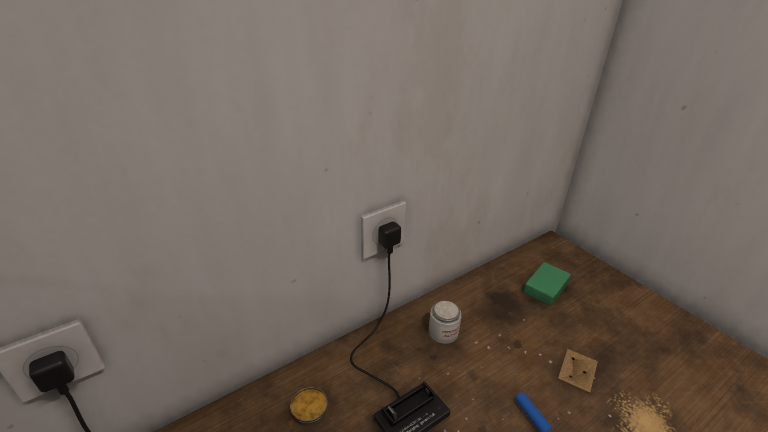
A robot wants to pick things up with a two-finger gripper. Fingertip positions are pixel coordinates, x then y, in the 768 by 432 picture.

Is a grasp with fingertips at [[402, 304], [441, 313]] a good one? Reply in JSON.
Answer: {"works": false, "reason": "finger_hits_object"}

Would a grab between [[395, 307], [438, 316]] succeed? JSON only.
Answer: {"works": false, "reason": "finger_hits_object"}

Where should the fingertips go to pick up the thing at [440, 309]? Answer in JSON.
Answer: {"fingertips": [[423, 320], [465, 327]]}

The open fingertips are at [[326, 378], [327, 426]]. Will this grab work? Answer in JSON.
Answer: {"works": false, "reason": "slips"}

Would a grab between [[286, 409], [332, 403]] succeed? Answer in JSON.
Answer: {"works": true}

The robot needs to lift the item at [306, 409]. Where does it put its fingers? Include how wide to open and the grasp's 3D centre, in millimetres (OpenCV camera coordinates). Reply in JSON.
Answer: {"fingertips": [[284, 413], [334, 402]], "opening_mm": 77, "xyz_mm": [-113, 293, 673]}

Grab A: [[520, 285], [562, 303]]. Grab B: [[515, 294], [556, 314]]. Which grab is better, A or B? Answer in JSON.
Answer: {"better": "A", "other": "misses"}

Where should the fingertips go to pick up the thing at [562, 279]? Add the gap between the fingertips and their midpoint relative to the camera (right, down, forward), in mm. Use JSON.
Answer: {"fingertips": [[526, 278], [567, 296]], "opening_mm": 85, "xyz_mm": [329, 145, 896]}

